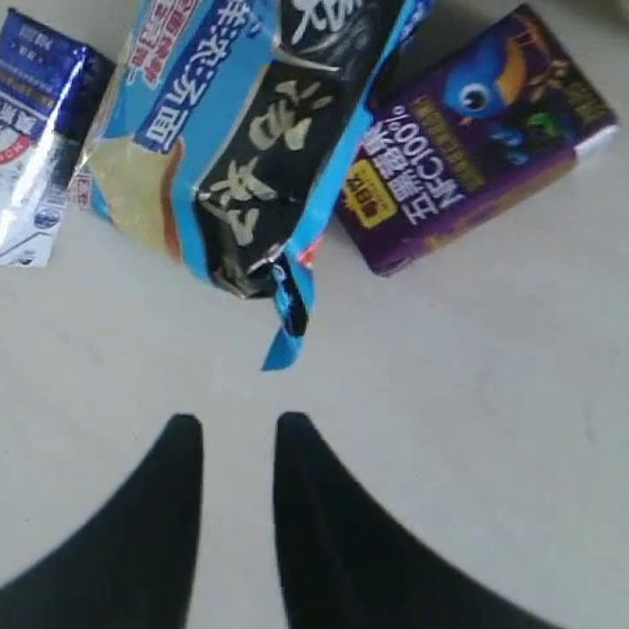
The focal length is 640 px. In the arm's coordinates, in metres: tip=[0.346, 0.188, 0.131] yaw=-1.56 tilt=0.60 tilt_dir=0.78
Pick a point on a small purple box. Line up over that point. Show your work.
Small purple box: at (506, 114)
Where the gripper would land: (385, 395)
Error right in the image ≈ 0.043 m
Error up in the image ≈ 0.093 m
Image right, in the arm's axes = (cos(yaw), sin(yaw)) = (cos(-1.56), sin(-1.56)) = (0.011, -1.000)
Image up, in the arm's axes = (-sin(yaw), cos(yaw)) = (1.000, 0.011)
Move = error right × image right + error up × image up = 0.043 × (0.011, -1.000) + 0.093 × (1.000, 0.011) = (0.093, -0.042) m
New position = tip + move = (0.346, 0.188) + (0.093, -0.042) = (0.439, 0.146) m
Distance to move = √(0.093² + (-0.042)²) = 0.102 m
Lined up before the move (within 0.02 m)? 0.102 ≥ 0.02, so no
